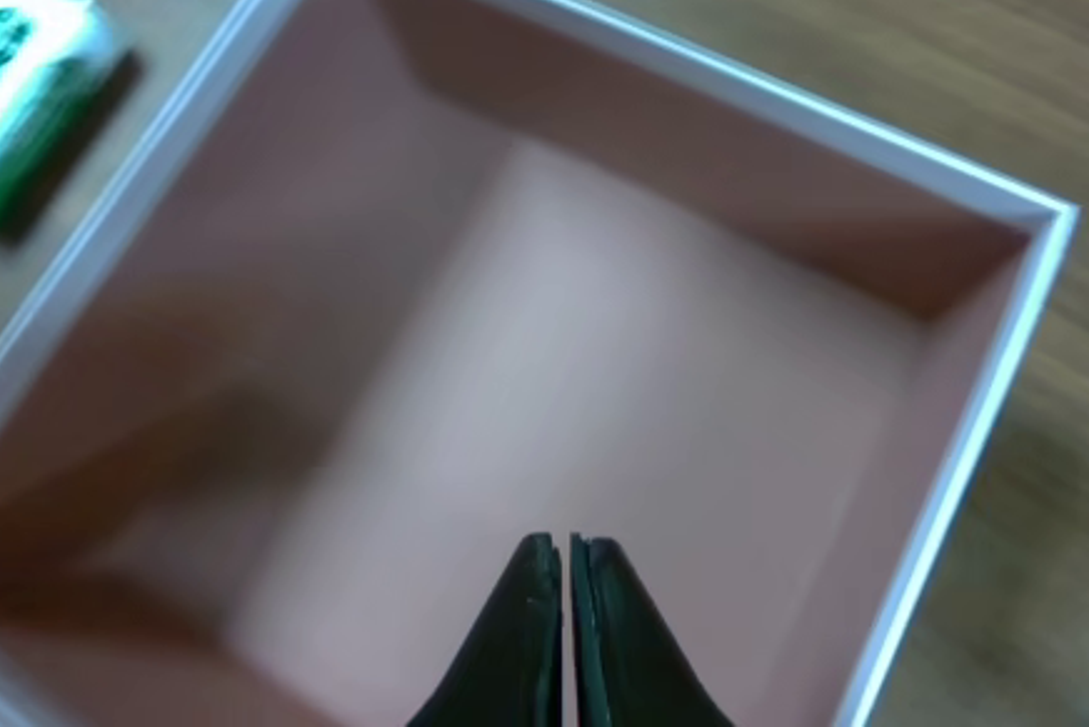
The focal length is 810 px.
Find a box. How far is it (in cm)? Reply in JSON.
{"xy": [500, 278], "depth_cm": 26.7}
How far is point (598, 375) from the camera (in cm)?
25.5
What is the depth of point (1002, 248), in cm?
18.2
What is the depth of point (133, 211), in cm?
19.0
